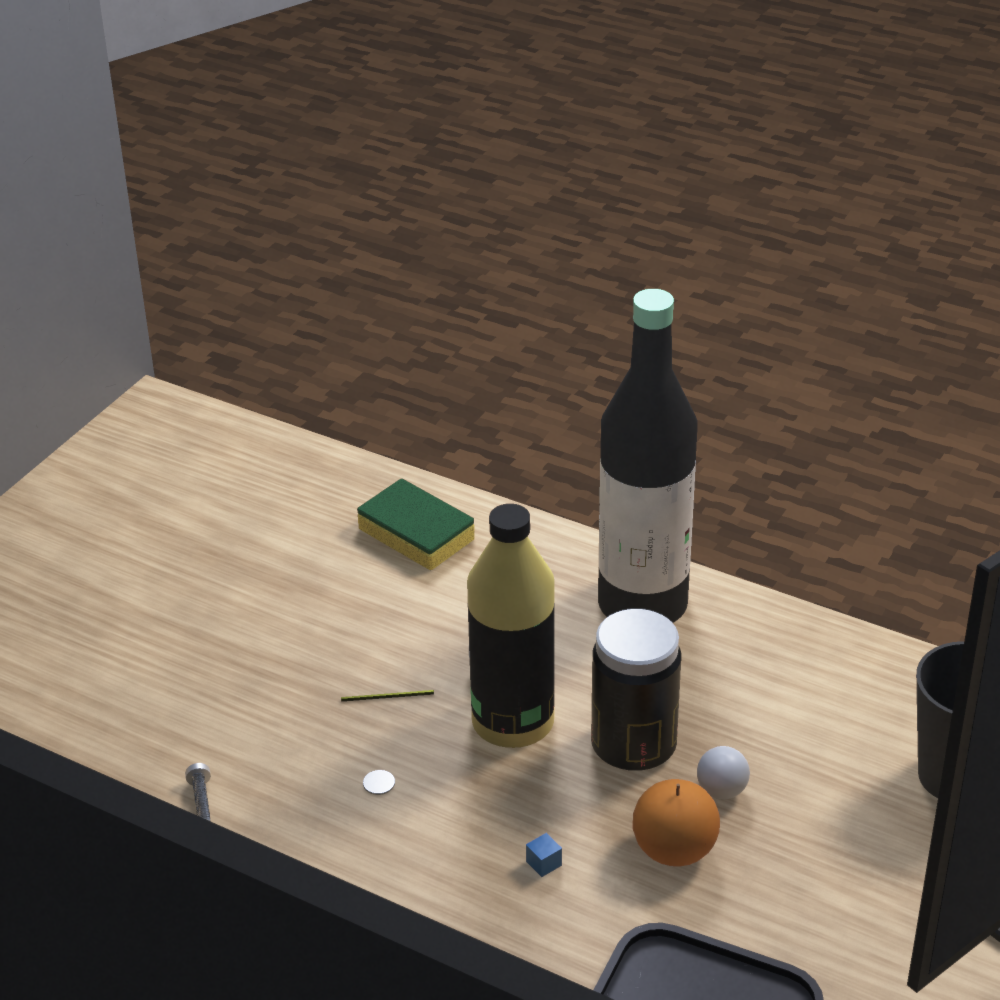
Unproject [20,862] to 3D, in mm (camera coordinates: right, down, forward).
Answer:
(-258, 195, 1122)

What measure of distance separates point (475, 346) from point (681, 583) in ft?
5.512

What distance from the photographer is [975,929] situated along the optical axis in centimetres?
128.3

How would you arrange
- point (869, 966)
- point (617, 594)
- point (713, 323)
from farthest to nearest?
point (713, 323), point (617, 594), point (869, 966)

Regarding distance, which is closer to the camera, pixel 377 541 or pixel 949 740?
pixel 949 740

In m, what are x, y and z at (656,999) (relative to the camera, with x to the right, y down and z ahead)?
(0.107, 0.343, 1.428)

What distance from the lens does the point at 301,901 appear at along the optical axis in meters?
1.000

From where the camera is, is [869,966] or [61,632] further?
[61,632]

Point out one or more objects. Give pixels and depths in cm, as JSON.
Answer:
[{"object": "bottle", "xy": [647, 475], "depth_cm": 162.4}, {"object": "sponge", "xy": [416, 524], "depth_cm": 179.9}]

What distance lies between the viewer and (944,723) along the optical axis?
1.512 metres

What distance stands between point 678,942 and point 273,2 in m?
3.195

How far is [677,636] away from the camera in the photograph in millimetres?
1549

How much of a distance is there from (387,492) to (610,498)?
257 millimetres

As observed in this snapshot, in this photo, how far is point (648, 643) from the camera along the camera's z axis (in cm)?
154.2

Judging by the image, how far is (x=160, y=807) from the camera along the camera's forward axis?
1.048m

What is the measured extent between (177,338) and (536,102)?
986mm

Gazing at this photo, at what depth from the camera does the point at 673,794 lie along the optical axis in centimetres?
150.1

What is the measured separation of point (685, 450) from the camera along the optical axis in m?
1.623
